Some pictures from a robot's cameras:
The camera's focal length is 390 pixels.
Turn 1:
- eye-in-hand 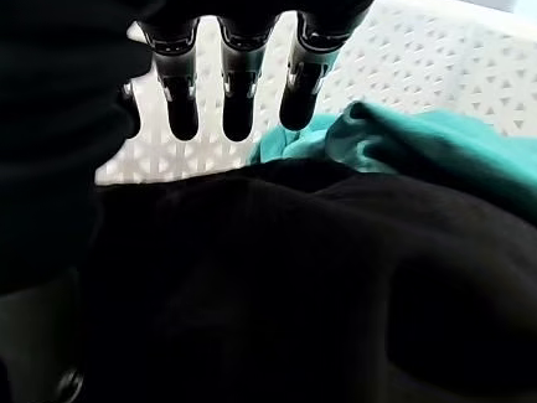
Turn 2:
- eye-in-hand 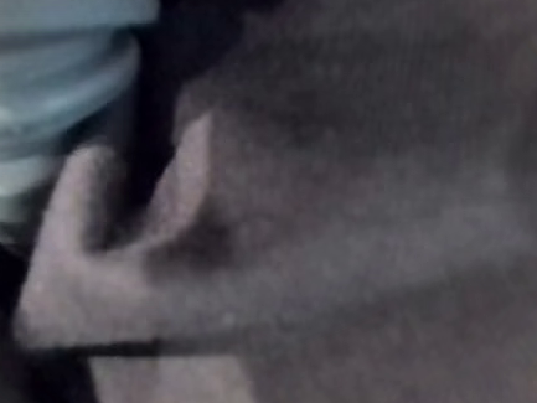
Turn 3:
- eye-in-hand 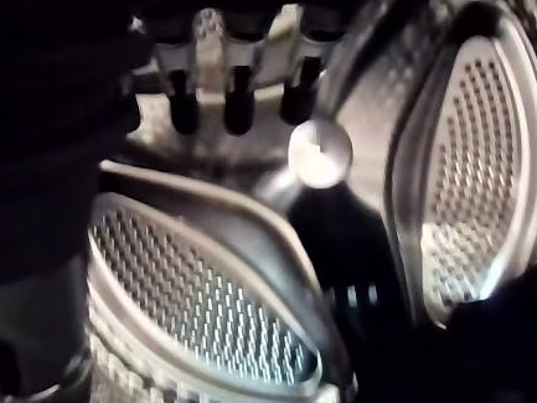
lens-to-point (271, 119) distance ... 163 mm.
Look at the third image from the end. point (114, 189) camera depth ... 108 mm.
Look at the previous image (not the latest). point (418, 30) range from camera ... 81 mm.
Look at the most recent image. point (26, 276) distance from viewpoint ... 60 mm.
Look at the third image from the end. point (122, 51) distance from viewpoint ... 58 mm.
